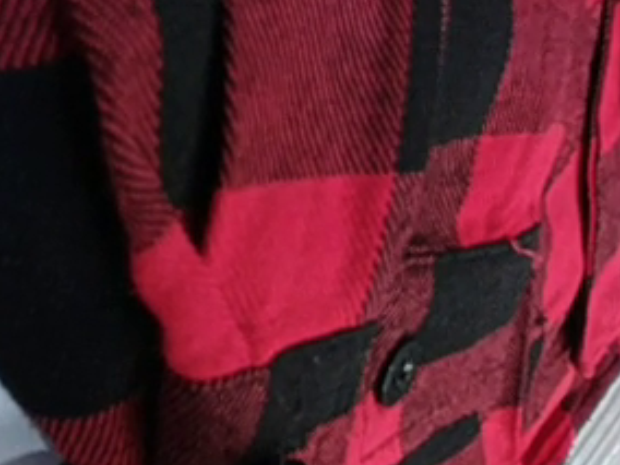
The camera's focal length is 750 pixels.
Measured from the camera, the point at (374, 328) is 10.5 centimetres away.
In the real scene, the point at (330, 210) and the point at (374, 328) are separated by 2.5 centimetres, point to point.
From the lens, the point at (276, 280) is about 8.4 centimetres away.
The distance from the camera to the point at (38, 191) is 6.4 centimetres.
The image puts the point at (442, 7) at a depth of 9.7 centimetres.
